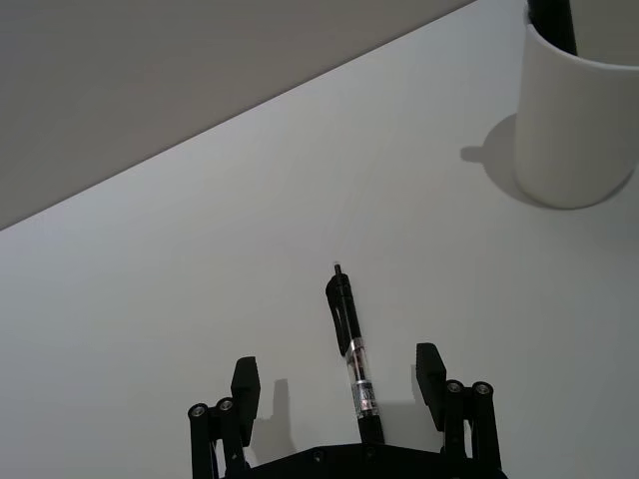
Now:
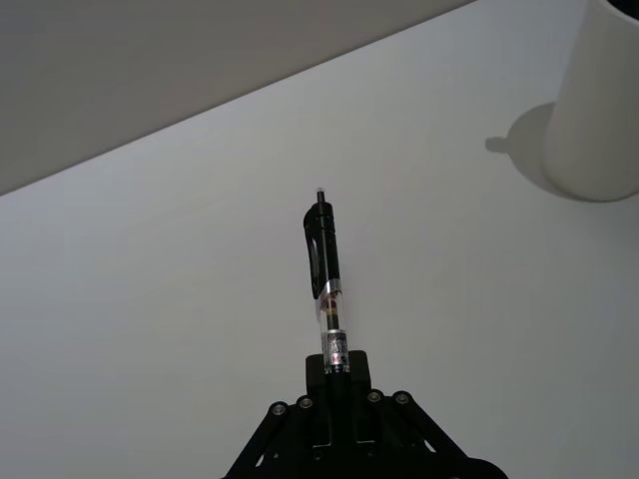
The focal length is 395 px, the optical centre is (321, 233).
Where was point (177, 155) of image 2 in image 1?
[179, 172]
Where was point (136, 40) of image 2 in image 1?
[139, 71]
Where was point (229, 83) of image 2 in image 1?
[227, 102]
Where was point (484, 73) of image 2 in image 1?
[467, 82]
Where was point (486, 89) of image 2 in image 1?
[467, 98]
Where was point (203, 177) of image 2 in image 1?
[200, 192]
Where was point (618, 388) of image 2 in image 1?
[566, 390]
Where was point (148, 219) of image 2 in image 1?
[151, 232]
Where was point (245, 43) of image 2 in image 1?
[238, 65]
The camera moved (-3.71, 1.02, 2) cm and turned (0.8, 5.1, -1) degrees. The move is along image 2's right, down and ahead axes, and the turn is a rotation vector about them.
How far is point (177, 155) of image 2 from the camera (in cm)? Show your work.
Same point in image 1: (179, 172)
Lens distortion: small
Corrected for the turn = (179, 172) rotated by (-0.8, -5.1, 1) degrees = (139, 173)
Parallax in x = 139 - 177 = -38 px
Pixels from centre = 139 - 321 = -182 px
Depth = (focal length * move right - pixels from centre * move ahead) / parallax = (395 * (-3.71) - (-182) * 2) / (-38) = (-1465.45 - (-364)) / (-38) = -1101.45 / (-38) = 29.0 cm
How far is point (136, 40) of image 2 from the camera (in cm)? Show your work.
Same point in image 1: (139, 71)
Lens distortion: small
Corrected for the turn = (139, 71) rotated by (-0.8, -5.1, 1) degrees = (99, 66)
Parallax in x = 99 - 136 = -37 px
Pixels from centre = 99 - 321 = -222 px
Depth = (focal length * move right - pixels from centre * move ahead) / parallax = (395 * (-3.71) - (-222) * 2) / (-37) = (-1465.45 - (-444)) / (-37) = -1021.45 / (-37) = 27.6 cm
